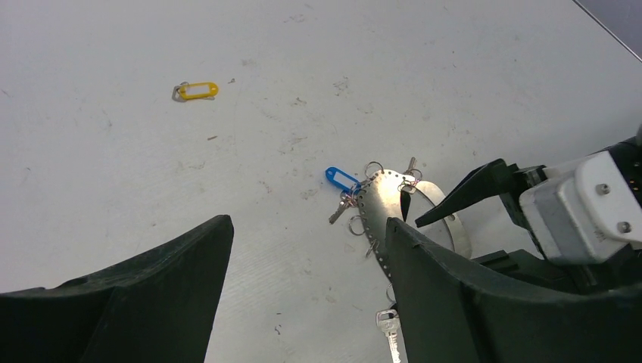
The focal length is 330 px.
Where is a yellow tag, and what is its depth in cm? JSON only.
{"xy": [204, 90], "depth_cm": 43.0}
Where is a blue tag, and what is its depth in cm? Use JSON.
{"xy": [338, 175], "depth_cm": 40.3}
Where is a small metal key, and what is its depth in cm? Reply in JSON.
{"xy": [388, 324], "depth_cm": 34.4}
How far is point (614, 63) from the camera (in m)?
0.554
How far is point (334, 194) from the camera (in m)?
0.396
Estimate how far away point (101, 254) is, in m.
0.338
